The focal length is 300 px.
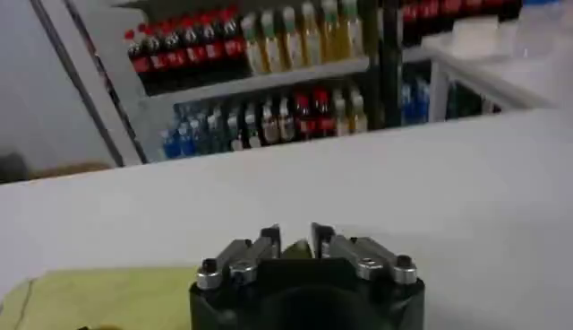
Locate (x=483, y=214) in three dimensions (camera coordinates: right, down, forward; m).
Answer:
(0.166, 0.038, 0.252)

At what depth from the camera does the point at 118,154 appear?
1.94 meters

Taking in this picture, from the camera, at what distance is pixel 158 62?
3.538 feet

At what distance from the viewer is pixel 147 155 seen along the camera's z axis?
1193 mm

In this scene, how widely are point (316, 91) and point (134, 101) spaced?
71.1cm

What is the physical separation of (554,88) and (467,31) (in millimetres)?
381

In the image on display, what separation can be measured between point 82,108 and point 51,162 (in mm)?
538

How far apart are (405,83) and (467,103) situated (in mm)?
230

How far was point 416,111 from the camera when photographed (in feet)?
3.71

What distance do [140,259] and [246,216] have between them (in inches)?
4.28

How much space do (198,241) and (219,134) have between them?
0.96 metres

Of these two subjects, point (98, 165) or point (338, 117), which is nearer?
point (338, 117)

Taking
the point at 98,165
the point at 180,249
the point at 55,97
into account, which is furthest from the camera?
the point at 98,165

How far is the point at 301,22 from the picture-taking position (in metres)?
1.03

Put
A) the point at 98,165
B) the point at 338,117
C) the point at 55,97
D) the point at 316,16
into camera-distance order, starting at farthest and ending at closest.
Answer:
1. the point at 98,165
2. the point at 55,97
3. the point at 338,117
4. the point at 316,16

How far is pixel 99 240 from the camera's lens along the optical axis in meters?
0.32

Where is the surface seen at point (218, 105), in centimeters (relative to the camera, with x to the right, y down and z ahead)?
(-32.1, -28.9, 131.9)

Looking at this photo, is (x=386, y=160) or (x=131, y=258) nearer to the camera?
(x=131, y=258)

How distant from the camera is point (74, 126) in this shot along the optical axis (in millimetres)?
1852

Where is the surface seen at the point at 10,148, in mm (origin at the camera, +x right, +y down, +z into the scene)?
(-1870, -147, 1961)

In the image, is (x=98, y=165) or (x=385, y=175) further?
(x=98, y=165)

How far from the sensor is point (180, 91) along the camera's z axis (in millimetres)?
1096

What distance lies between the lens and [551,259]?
0.20 metres
